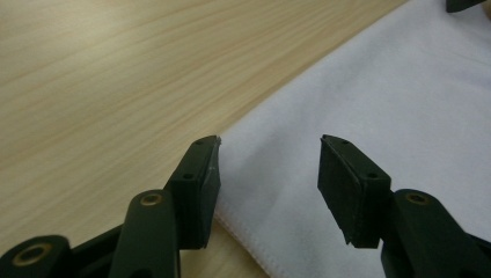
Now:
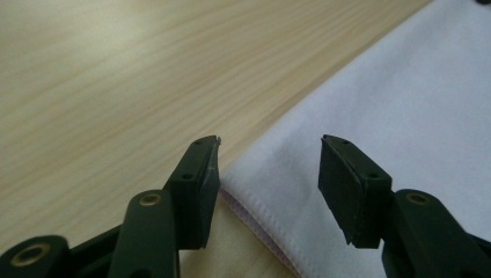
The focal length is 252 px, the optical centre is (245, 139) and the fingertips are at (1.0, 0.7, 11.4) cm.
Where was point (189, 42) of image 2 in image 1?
[162, 38]
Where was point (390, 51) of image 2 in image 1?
[355, 53]
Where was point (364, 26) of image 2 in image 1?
[333, 28]
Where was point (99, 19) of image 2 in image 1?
[69, 11]
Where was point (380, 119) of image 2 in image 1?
[344, 117]
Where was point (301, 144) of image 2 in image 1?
[266, 140]
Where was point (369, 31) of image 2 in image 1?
[339, 34]
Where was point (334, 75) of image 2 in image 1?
[302, 74]
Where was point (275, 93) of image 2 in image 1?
[245, 89]
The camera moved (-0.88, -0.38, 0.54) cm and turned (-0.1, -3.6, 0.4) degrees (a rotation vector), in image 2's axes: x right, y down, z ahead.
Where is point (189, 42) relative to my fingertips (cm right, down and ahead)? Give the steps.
Match in image 1: (162, 38)
Lens distortion: small
With the camera's turn undone = (162, 38) rotated by (0.1, 3.6, -0.4) degrees = (178, 40)
Shift in x = 178 − 189 = -11 px
Pixels from centre = 178 − 245 = -67 px
Depth = (focal length × move right − pixels from centre × move ahead) ÷ shift = (252 × (-0.88) − (-67) × 0.54) ÷ (-11) = (-221.76 − (-36.18)) ÷ (-11) = -185.58 ÷ (-11) = 16.9 cm
Right of the camera = (x − centre x) × depth ÷ focal length = (189 − 245) × 16.9 ÷ 252 = -3.8 cm
Down from the camera = (y − centre y) × depth ÷ focal length = (42 − 139) × 16.9 ÷ 252 = -6.5 cm
From the fingertips = (right, down, depth) − fingertips = (-3.8, -6.5, 16.9) − (1.0, 0.7, 11.4) = (-4.8, -7.2, 5.5) cm
Between the fingers? no
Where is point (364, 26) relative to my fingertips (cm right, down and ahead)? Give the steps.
Match in image 1: (333, 28)
Lens distortion: small, but there's too little parallax to triangulate reliably
Depth by eye ≈ 21.5 cm
Right of the camera = (x − centre x) × depth ÷ focal length = (364 − 245) × 21.5 ÷ 252 = 10.2 cm
Down from the camera = (y − centre y) × depth ÷ focal length = (26 − 139) × 21.5 ÷ 252 = -9.6 cm
From the fingertips = (right, down, depth) − fingertips = (10.2, -9.6, 21.5) − (1.0, 0.7, 11.4) = (9.2, -10.3, 10.1) cm
Between the fingers? no
